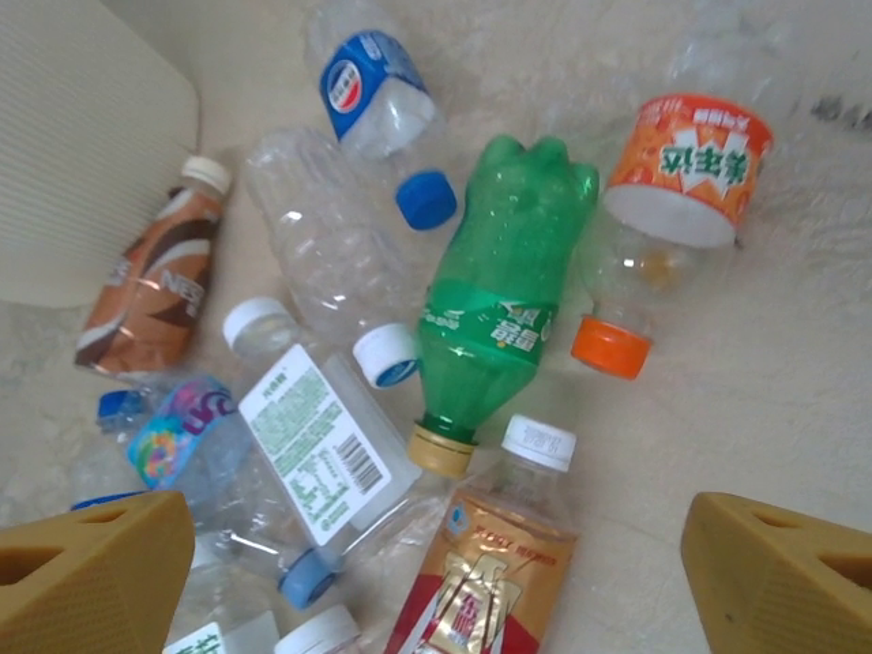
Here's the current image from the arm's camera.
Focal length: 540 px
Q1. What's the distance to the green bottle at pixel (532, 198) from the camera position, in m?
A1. 0.241

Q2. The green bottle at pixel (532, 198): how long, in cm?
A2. 16.0

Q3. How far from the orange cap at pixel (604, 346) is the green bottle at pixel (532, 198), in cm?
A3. 7.4

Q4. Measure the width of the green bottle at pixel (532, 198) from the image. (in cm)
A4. 5.6

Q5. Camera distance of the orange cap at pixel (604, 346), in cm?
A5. 22.1

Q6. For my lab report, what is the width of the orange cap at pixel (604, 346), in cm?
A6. 1.9

